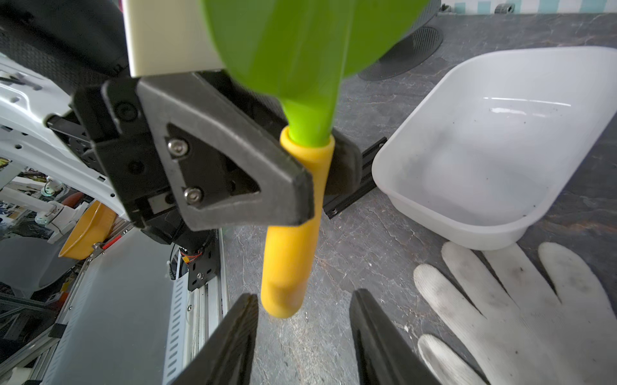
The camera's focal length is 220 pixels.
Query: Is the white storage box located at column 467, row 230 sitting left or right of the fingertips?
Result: right
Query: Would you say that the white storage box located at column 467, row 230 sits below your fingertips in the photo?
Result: no
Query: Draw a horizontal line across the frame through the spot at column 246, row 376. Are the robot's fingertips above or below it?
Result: above
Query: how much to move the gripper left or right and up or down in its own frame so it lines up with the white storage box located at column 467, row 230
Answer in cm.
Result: 14.7 centimeters to the right and 3.3 centimeters down
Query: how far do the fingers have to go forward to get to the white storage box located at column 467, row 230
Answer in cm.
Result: 9.7 centimeters
